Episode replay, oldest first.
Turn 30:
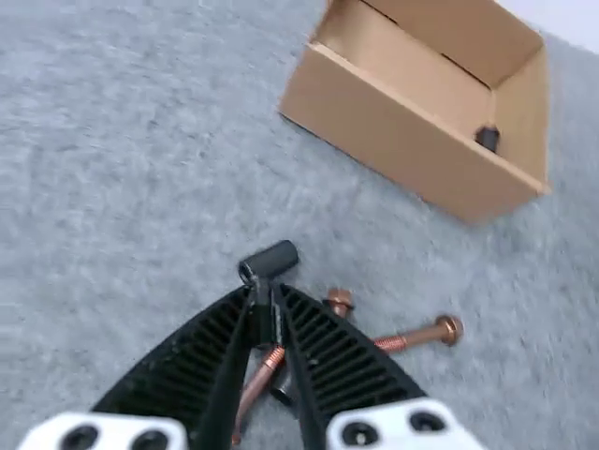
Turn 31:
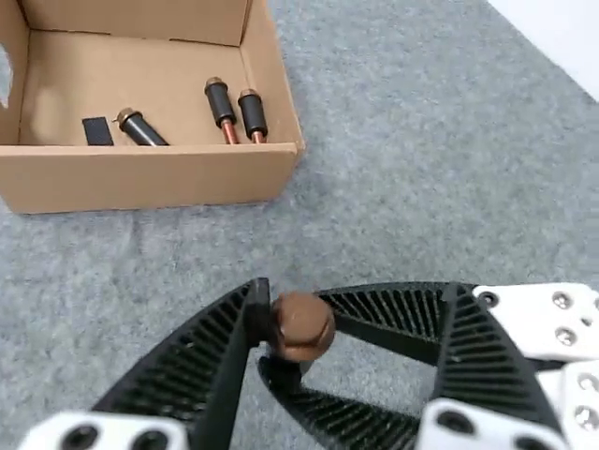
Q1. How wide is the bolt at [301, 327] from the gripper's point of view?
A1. Roughly 1.8 cm

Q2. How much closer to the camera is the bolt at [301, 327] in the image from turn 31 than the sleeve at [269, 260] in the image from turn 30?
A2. 12.4 cm

